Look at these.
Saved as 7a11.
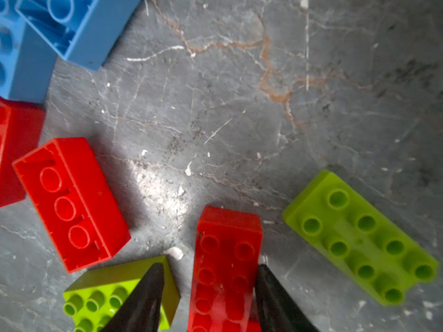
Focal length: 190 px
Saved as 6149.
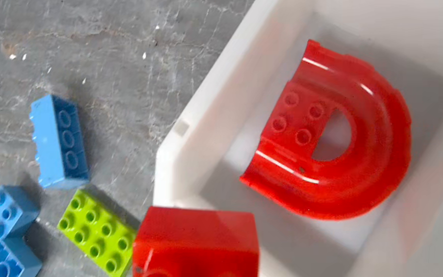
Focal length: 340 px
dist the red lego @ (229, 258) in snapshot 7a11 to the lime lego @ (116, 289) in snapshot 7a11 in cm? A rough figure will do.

about 7 cm

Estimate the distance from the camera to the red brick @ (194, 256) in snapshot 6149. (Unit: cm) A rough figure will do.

about 8 cm

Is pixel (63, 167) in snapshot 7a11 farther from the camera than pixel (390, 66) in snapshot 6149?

no

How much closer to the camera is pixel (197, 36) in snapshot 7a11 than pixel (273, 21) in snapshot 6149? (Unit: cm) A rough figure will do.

8 cm

